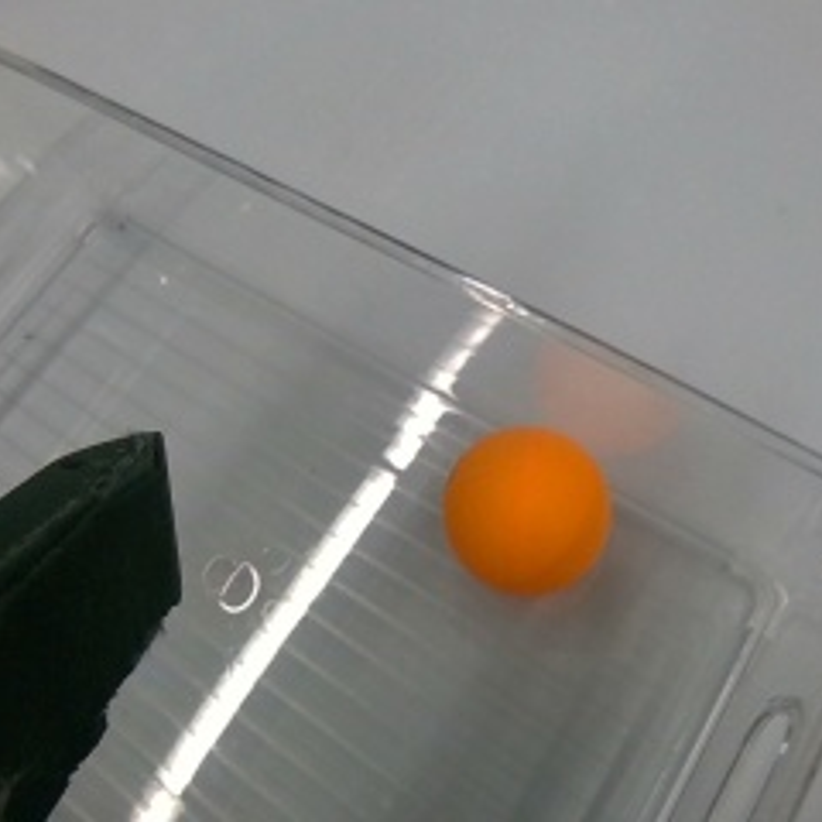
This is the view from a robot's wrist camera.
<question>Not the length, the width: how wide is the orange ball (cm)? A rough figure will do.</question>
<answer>4 cm.</answer>
